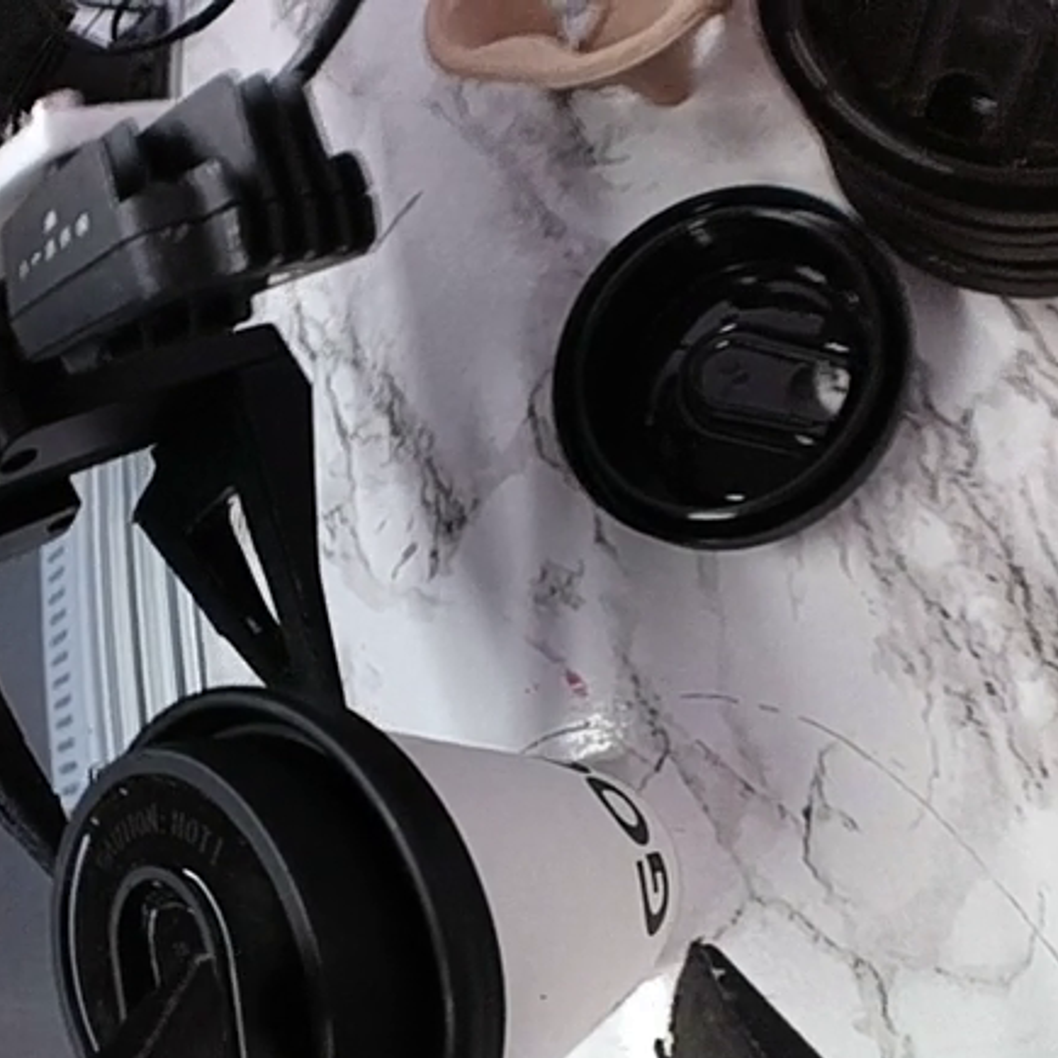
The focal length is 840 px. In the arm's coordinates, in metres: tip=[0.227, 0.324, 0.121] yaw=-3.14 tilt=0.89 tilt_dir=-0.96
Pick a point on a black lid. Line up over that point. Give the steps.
Black lid: at (733, 358)
Spot straight below the gripper: (449, 1002)
Error right in the image ≈ 0.017 m
Error up in the image ≈ 0.124 m
Image right, in the arm's axes = (cos(yaw), sin(yaw)) = (cos(-3.14), sin(-3.14)) = (-1.000, -0.002)
Image up, in the arm's axes = (-sin(yaw), cos(yaw)) = (0.002, -1.000)
Move = error right × image right + error up × image up = 0.017 × (-1.000, -0.002) + 0.124 × (0.002, -1.000) = (-0.017, -0.124) m
Target = tip + move = (0.227, 0.324) + (-0.017, -0.124) = (0.210, 0.200) m
Distance to move = √((-0.017)² + (-0.124)²) = 0.125 m
Lined up before moving (within 0.02 m)? 0.125 ≥ 0.02, so no
